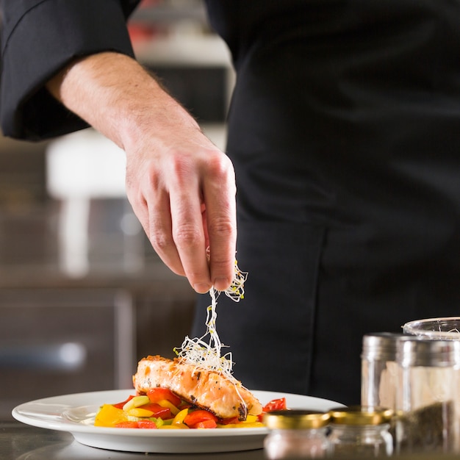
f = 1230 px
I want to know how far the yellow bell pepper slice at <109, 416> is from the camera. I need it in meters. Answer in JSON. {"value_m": 1.13}
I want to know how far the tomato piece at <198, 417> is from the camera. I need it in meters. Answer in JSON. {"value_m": 1.13}
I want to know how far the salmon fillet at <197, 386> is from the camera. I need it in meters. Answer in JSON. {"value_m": 1.16}
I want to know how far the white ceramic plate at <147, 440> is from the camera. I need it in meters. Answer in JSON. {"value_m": 1.03}
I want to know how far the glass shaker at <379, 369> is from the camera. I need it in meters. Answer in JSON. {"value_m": 0.93}
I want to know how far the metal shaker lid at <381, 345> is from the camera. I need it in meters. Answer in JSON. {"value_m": 0.92}
